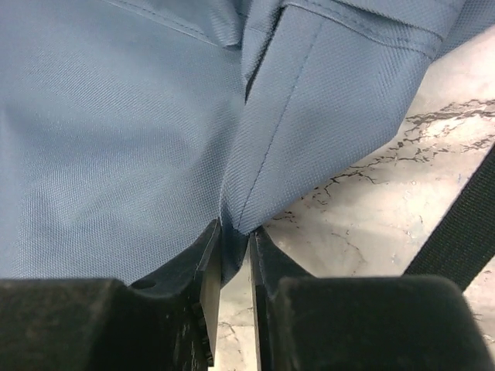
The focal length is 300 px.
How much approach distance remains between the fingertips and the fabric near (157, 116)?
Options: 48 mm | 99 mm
48 mm
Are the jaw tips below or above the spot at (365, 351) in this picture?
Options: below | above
above
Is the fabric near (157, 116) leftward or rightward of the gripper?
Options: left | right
left
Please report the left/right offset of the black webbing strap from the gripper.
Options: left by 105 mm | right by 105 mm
right by 105 mm
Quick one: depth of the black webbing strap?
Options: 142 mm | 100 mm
142 mm
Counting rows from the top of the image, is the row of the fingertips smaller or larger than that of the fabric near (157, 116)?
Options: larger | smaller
larger
